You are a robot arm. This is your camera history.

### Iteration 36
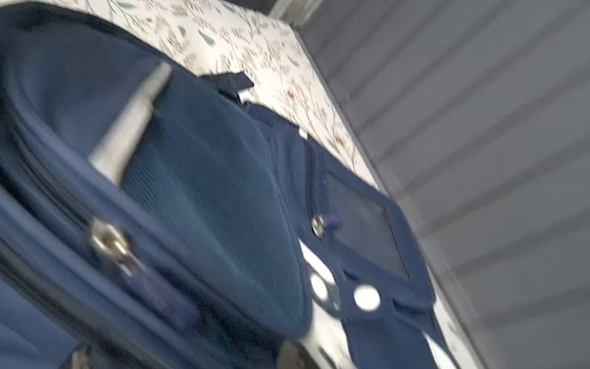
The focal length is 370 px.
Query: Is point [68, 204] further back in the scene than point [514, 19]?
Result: no

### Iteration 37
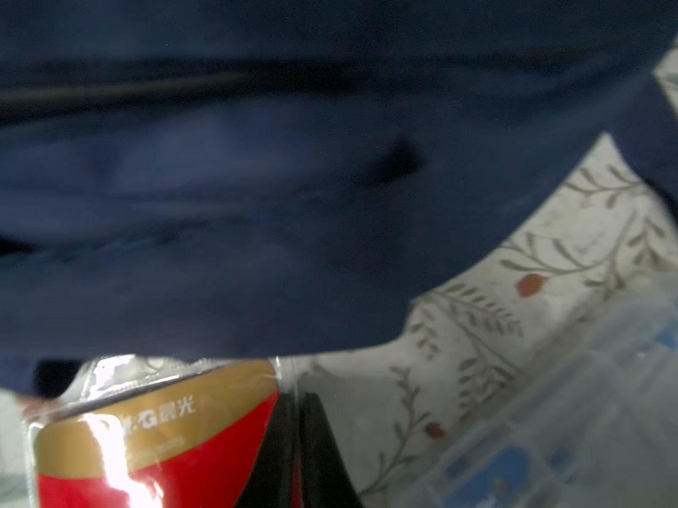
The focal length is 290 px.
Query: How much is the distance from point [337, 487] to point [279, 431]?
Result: roughly 2.0 cm
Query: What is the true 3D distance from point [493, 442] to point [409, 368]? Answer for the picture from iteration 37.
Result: roughly 3.6 cm

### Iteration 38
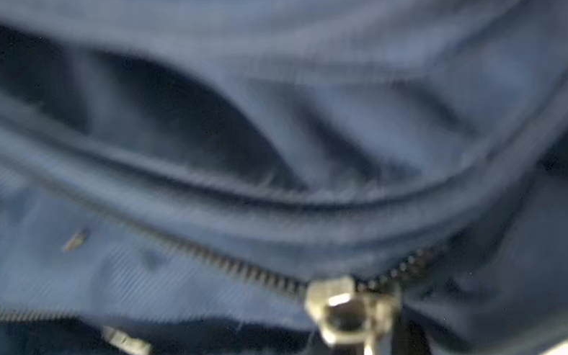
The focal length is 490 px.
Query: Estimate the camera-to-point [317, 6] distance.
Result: roughly 5.9 cm
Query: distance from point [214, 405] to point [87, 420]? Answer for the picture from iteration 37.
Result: roughly 3.9 cm
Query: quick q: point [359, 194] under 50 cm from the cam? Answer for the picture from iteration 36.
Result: yes
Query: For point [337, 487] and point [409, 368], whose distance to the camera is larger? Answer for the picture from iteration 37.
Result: point [409, 368]
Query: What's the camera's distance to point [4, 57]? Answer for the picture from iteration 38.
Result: roughly 9.5 cm
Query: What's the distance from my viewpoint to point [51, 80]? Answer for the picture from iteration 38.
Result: roughly 9.1 cm
